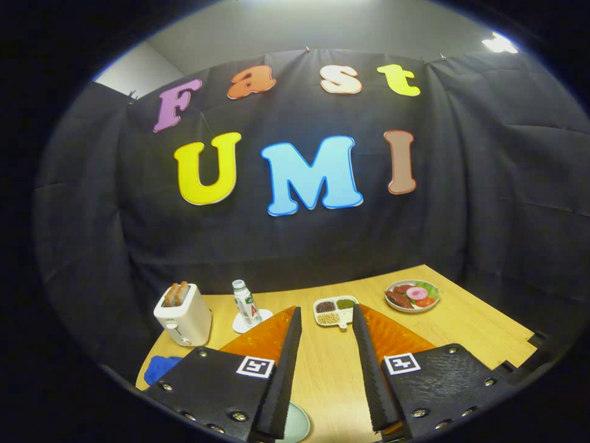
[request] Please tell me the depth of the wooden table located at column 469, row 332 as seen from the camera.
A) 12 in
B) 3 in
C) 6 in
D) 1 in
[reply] A)
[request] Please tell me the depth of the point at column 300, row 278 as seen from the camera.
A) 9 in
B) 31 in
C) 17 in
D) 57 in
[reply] B)
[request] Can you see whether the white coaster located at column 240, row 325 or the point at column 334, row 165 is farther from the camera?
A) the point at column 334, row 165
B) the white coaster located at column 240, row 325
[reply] A)
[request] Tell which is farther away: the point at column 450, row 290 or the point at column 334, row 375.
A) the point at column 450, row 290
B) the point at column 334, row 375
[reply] A)
